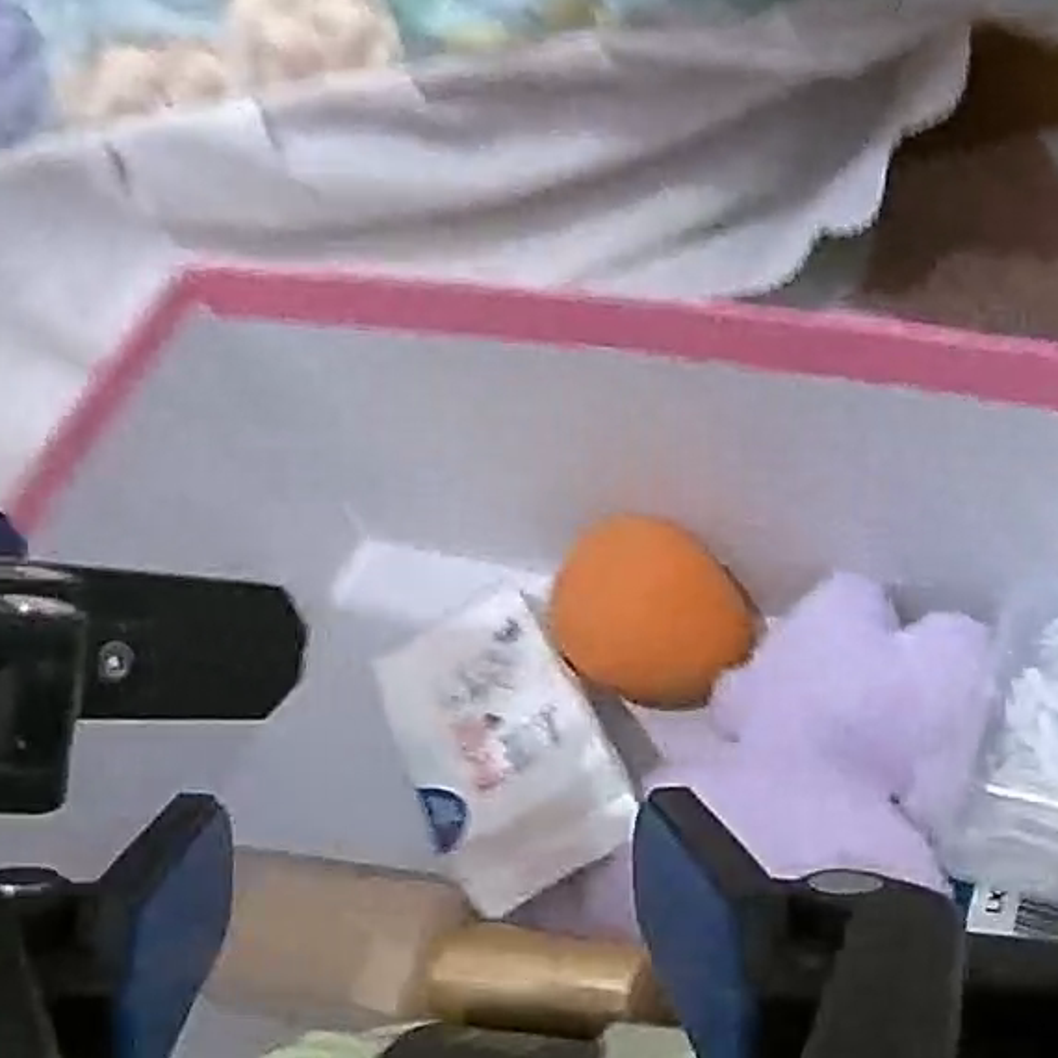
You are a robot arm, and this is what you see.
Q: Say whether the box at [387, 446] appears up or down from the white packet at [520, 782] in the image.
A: up
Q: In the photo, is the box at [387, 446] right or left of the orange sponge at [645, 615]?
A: left
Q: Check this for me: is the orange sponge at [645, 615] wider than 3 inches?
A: no
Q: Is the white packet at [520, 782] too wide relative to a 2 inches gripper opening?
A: no
